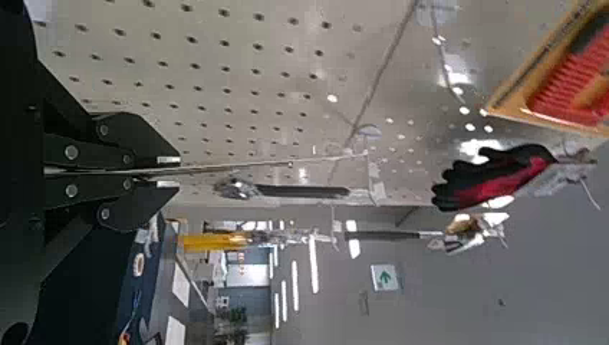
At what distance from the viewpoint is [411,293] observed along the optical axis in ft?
8.036

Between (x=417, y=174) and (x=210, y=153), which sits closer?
(x=210, y=153)

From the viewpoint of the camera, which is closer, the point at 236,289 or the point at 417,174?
the point at 417,174

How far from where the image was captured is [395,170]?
500 millimetres

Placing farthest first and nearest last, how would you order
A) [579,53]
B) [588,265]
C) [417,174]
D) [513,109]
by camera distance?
[588,265] > [417,174] > [513,109] > [579,53]

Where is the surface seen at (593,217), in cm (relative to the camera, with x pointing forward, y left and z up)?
(143.2, -132.9, -19.3)

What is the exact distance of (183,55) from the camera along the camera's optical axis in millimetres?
286

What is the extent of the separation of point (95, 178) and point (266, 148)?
32.1cm

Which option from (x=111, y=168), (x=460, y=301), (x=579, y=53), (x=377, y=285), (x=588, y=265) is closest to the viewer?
(x=111, y=168)

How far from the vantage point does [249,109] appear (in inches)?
13.91

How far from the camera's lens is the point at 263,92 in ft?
1.089

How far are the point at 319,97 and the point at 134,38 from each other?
0.601 ft

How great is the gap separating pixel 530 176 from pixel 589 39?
237mm

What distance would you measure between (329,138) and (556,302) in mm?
1728

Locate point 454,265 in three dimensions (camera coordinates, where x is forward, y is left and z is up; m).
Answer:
(2.128, -1.015, -0.612)

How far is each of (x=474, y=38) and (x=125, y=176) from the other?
31.4 cm

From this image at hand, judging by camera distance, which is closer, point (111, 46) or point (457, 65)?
point (111, 46)

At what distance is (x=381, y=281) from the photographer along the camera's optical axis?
2851 millimetres

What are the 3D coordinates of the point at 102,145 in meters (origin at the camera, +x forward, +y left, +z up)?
(0.104, 0.069, 0.010)

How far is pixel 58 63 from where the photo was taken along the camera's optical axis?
0.283m

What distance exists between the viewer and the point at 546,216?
1633mm

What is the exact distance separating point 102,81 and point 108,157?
0.253 m

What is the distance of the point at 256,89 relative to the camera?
0.329m
